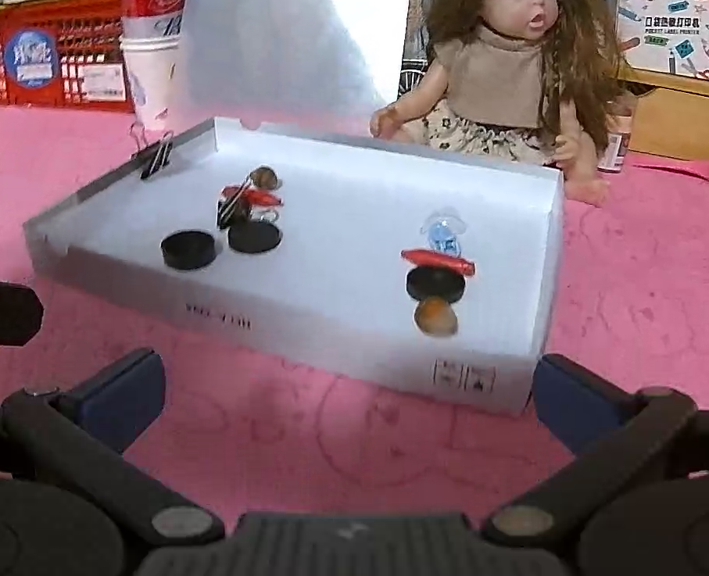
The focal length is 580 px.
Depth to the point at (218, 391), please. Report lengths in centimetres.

Estimated at 26.2 cm.

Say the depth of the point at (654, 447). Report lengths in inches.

2.8 in from the camera.

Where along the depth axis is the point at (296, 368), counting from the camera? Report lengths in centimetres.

Around 27.8 cm.

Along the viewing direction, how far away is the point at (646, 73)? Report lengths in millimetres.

Roughly 484 mm.

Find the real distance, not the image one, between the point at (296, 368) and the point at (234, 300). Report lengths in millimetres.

Roughly 44 mm in a straight line.

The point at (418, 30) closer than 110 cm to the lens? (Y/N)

Y.

